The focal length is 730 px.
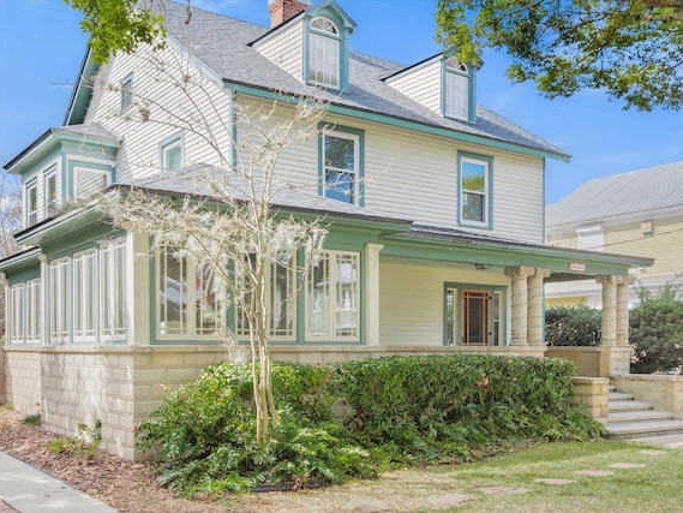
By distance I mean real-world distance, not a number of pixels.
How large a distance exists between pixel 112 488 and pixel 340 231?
501cm

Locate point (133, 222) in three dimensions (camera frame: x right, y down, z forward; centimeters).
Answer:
(-243, -39, 847)

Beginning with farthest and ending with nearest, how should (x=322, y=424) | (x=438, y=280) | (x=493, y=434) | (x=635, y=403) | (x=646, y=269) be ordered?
(x=646, y=269), (x=438, y=280), (x=635, y=403), (x=493, y=434), (x=322, y=424)

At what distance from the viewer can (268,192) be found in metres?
8.29

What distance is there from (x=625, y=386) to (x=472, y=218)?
195 inches

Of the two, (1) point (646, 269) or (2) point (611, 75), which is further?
(1) point (646, 269)

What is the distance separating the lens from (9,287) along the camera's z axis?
55.7ft

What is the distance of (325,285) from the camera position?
11178 millimetres

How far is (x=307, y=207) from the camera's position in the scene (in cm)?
1060

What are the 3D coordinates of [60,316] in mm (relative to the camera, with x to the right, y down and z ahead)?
(-4558, 974, 11733)

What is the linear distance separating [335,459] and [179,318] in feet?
9.52

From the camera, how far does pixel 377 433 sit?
993cm

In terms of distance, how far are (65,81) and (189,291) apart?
3041 mm

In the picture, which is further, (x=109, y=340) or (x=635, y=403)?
(x=635, y=403)

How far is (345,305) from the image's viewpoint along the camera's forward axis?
1138cm

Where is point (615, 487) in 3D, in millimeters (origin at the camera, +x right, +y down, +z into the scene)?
(3060, 2578, 8164)

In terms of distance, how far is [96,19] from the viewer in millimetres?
7691

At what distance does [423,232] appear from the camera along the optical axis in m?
13.4

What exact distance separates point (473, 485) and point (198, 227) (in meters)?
4.27

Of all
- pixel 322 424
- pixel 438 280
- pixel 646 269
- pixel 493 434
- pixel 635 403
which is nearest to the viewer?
pixel 322 424

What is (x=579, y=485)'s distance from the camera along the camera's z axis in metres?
8.20

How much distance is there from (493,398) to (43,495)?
22.4 feet

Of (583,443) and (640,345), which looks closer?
(583,443)
